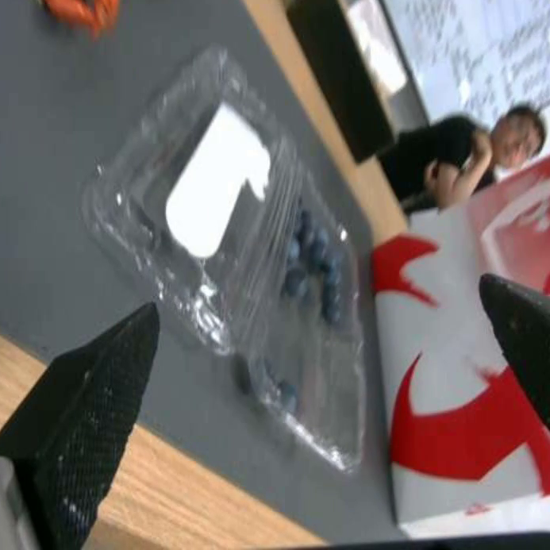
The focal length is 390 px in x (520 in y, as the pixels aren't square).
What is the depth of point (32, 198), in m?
0.164
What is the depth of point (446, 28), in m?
2.522
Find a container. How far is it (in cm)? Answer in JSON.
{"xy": [237, 256], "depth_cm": 27.8}
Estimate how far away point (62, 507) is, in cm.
6.9
